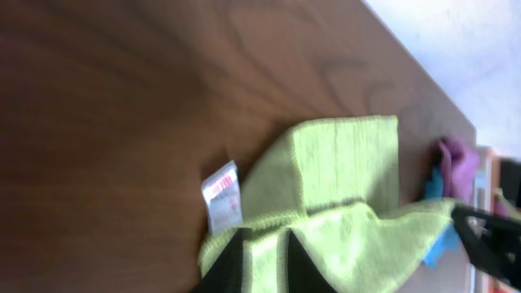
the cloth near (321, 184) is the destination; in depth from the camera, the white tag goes farther
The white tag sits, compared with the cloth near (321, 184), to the left in the photo.
